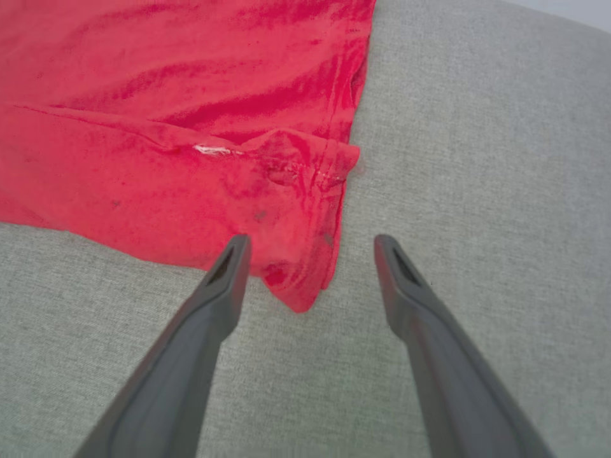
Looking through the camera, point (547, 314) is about 170 mm away.
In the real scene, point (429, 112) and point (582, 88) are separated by 144 mm, point to point.
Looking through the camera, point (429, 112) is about 206 mm away.
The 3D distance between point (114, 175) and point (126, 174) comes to 6 mm.
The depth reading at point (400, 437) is 148 mm.
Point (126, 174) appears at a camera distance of 161 mm.
